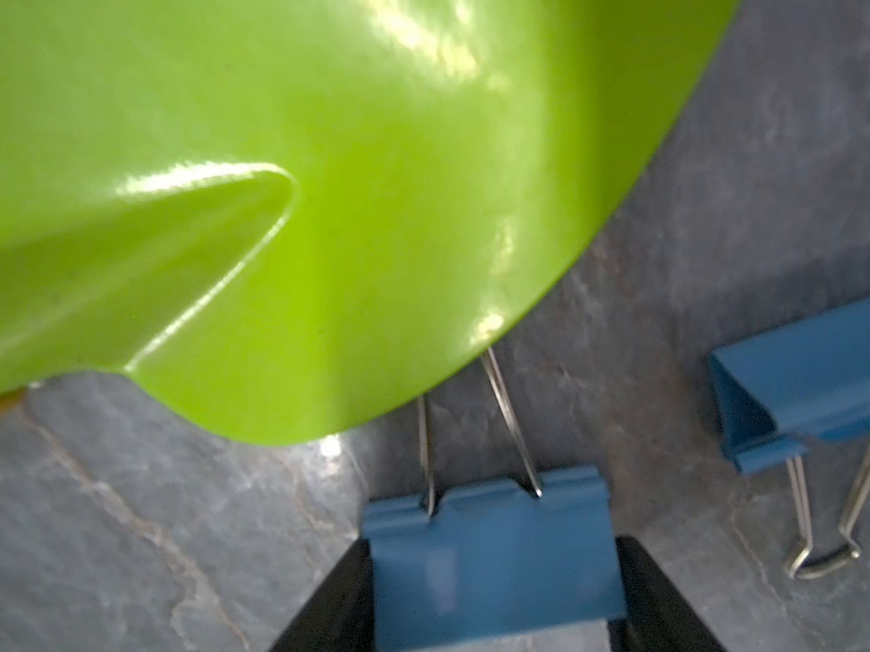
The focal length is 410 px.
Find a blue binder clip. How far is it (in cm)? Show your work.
Position in the image: (494, 560)
Edges: (364, 512), (601, 477)
Size in pixels = √((601 - 364)² + (512 - 477)²) = 240 px
Actual size ≈ 5.0 cm
Distance = focal length × actual size / size in pixels = 410 × 5.0 / 240 = 8.5 cm
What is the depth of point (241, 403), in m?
0.070
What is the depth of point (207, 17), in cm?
5.0
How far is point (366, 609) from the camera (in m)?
0.081
